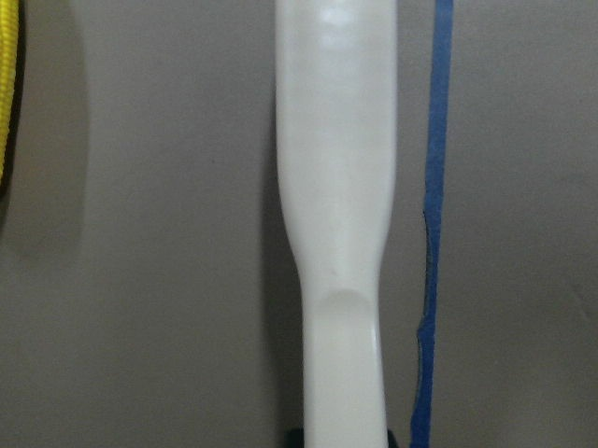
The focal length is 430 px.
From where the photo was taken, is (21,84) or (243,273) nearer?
(243,273)

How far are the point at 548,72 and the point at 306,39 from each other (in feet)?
0.482

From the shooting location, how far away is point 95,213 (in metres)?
0.263

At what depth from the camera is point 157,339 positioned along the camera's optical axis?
0.827 feet

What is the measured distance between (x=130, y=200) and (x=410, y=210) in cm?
16.5

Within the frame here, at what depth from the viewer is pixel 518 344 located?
22.7 centimetres

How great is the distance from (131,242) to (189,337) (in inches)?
2.62

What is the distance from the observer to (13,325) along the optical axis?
26.4 cm

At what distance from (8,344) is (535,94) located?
341 mm

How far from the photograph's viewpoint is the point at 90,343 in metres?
0.257

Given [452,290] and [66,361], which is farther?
[66,361]

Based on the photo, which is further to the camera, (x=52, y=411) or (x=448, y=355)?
(x=52, y=411)

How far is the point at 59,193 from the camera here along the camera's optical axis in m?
0.267

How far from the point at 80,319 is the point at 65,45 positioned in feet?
0.568

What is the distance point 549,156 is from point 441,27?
0.094 m

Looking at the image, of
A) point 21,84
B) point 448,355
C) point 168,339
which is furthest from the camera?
point 21,84

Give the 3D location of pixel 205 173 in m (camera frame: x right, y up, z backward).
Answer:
(-0.056, 0.029, -0.256)

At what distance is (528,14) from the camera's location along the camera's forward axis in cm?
23.9

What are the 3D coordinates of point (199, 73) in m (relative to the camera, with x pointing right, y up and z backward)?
(-0.061, 0.090, -0.261)

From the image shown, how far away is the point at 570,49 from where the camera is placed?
235 millimetres

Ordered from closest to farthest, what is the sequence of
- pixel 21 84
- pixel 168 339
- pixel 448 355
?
pixel 448 355, pixel 168 339, pixel 21 84

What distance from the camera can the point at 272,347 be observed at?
243 millimetres

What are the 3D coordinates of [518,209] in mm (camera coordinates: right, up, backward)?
(117, 7, -232)
